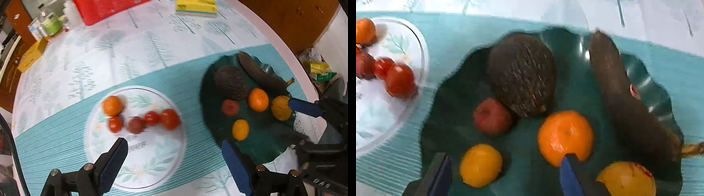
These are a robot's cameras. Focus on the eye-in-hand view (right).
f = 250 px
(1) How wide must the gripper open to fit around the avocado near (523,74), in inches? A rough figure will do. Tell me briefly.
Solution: That'd be about 2 inches.
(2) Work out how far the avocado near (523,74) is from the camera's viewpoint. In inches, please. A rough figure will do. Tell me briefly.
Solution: I'd say 8 inches.
